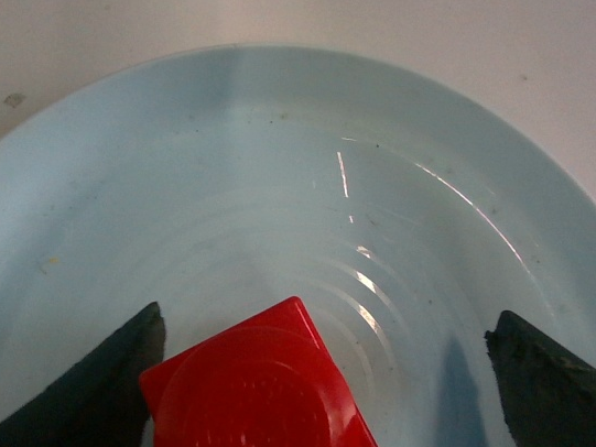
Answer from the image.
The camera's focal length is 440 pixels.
Question: Shift needed to aim at the pale blue plate @ <148, 165>, excluding any forward motion? [cm]
Answer: left: 4.9 / up: 2.1

Question: How close are the fingertips to the red block @ <258, 391>, distance-wise? [cm] Number only.
Answer: 4.0

Question: What's the along-axis gap between the gripper tips and the pale blue plate @ <148, 165>? [cm] Number only.
Answer: 4.0

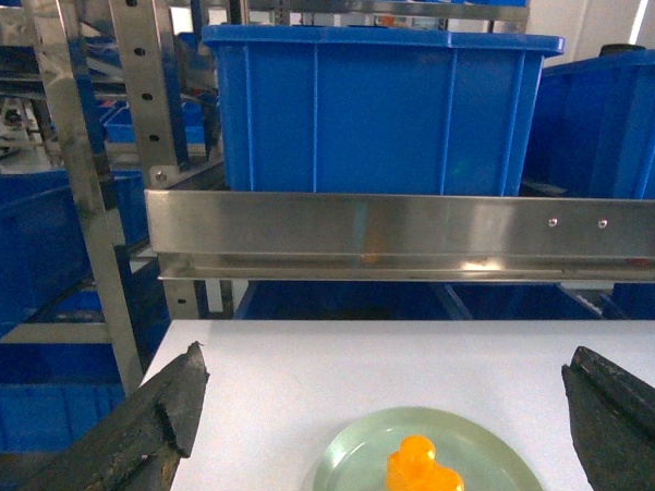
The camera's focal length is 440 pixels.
Question: Shift needed to aim at the yellow block @ <427, 483>, excluding any forward motion? [cm]
Answer: right: 5.4 / down: 21.7

Question: How close are the fingertips to the green plate @ <346, 467>, distance-wise? [cm] Number only.
Answer: 30.4

Question: What's the along-axis gap between the gripper tips and the yellow block @ <427, 483>? [cm] Number only.
Answer: 11.3

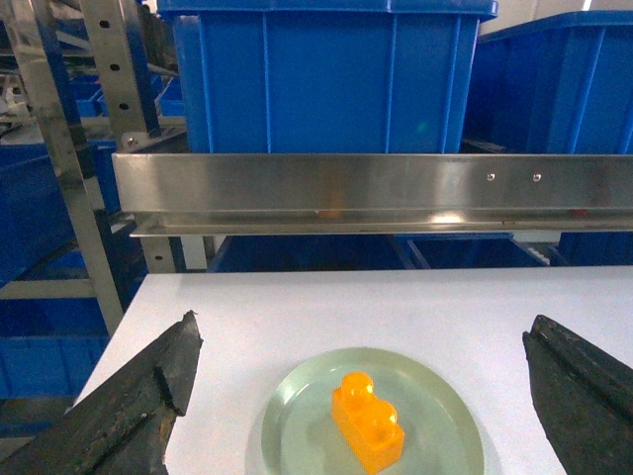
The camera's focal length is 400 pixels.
Question: Shift needed to aim at the orange-yellow two-stud brick @ <368, 421>, excluding any forward motion? [cm]
Answer: right: 2.8 / down: 19.9

Question: How close are the fingertips to the deep blue bins @ <326, 80>, distance-wise? [cm] Number only.
Answer: 38.2

Question: What's the along-axis gap between the gripper tips and the orange-yellow two-stud brick @ <368, 421>? [cm] Number only.
Answer: 11.7

